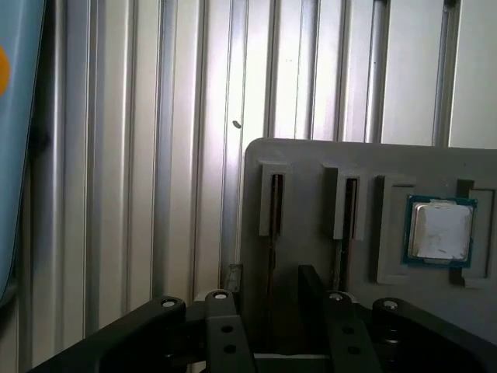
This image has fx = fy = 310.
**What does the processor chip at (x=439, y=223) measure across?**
About 3.5 centimeters.

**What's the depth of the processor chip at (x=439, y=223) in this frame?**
About 15.9 centimeters.

